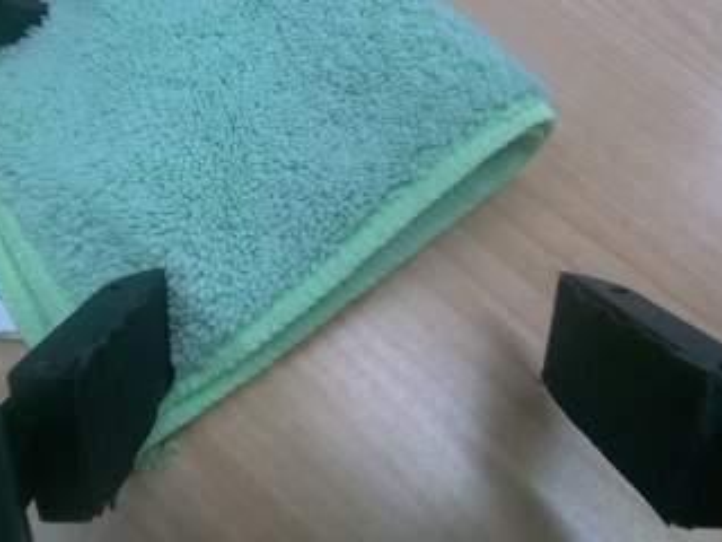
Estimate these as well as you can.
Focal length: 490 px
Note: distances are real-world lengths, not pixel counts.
est. distance the spot at pixel (314, 229) to the spot at pixel (251, 127):
1.1 in
measured distance the spot at pixel (391, 84) to the spot at pixel (303, 116):
0.7 in
the spot at pixel (314, 229) z-depth:
3.6 in
the spot at pixel (317, 491) vs the spot at pixel (637, 138) farther:
The spot at pixel (637, 138)
direct distance the spot at pixel (317, 491)–the spot at pixel (294, 461):
0.3 in
distance camera to the spot at pixel (294, 461):
3.8 in
estimated depth of the spot at pixel (303, 116):
3.9 in
